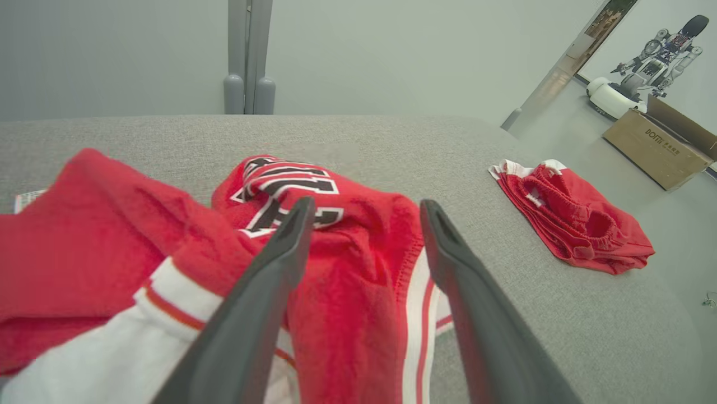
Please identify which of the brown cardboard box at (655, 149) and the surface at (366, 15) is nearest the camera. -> I'd say the surface at (366, 15).
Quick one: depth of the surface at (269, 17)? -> That's 20.3 in.
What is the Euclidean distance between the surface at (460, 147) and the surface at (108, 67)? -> They're about 24.2 in apart.
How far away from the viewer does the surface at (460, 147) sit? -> The surface at (460, 147) sits about 15.9 in away.
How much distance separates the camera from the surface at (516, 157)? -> Maybe 17.5 in.
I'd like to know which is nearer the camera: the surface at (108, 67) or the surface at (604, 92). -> Closer: the surface at (108, 67)
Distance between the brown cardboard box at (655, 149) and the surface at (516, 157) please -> Looks like 88.4 in.
